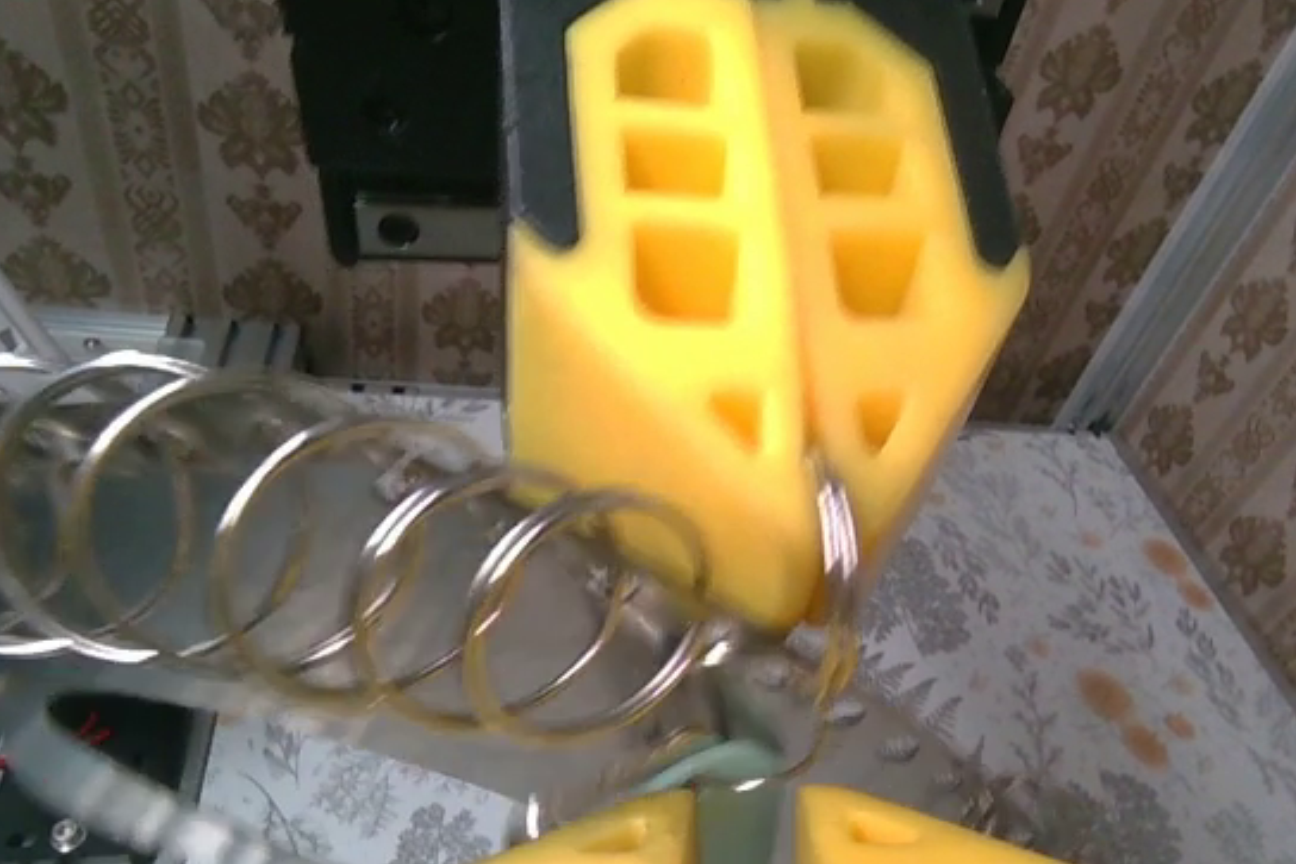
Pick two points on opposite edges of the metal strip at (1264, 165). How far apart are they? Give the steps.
Physical size ≈ 5.7 cm
Edges: (1227, 141), (1285, 179)
Size in pixels = √((1285 - 1227)² + (179 - 141)²) = 69 px
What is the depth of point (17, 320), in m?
0.345
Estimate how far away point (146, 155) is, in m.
0.604
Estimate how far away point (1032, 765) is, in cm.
58.3
